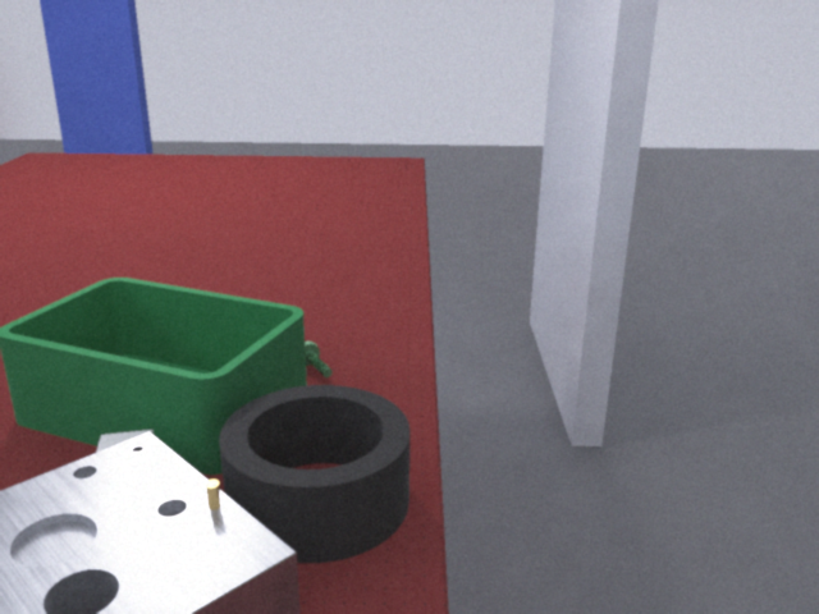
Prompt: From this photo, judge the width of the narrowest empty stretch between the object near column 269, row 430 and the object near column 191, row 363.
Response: about 1 centimeter

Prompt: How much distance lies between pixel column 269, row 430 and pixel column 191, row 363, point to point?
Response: about 17 centimeters

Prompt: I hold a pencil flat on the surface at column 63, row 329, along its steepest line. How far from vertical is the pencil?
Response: about 0 degrees

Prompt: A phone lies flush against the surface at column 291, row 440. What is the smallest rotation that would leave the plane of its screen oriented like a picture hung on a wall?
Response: about 0 degrees

